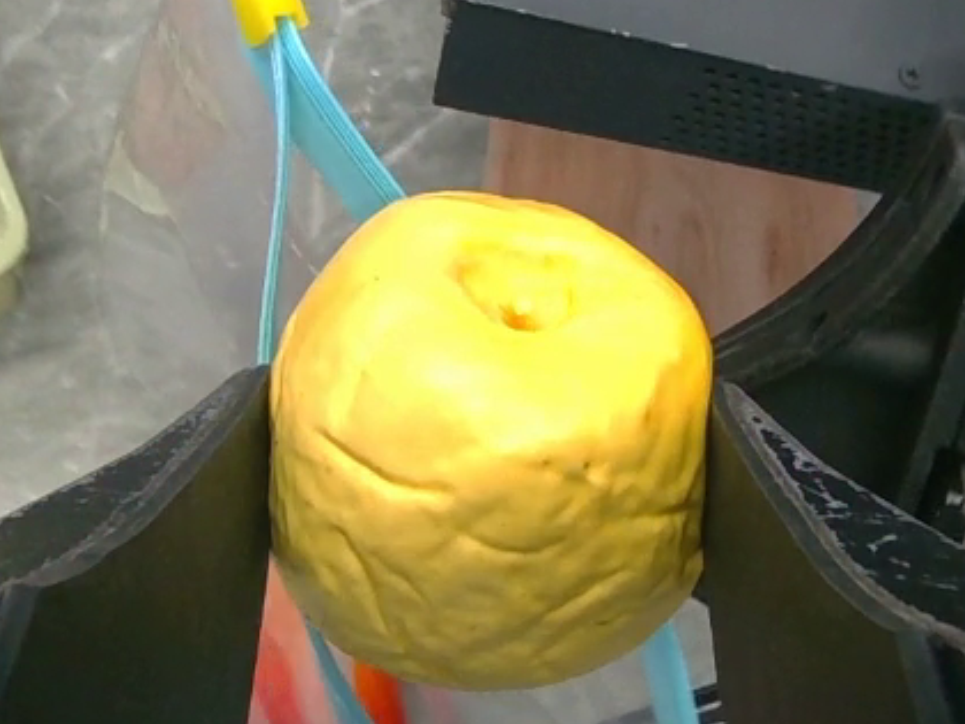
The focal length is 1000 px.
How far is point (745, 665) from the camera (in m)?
0.118
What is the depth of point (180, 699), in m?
0.099
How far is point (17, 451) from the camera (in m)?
0.382
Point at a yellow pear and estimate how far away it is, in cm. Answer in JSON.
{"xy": [492, 364], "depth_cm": 11.8}
